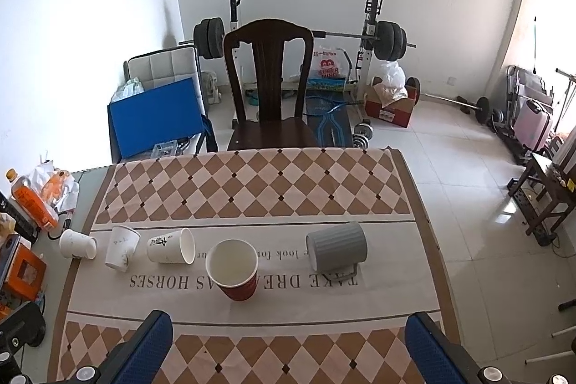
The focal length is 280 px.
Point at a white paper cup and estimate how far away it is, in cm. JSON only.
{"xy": [175, 247], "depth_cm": 53.1}
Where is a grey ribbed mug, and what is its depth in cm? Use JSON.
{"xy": [336, 247], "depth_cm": 51.9}
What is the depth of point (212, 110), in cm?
225.7
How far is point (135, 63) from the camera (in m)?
1.133
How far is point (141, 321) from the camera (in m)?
0.506
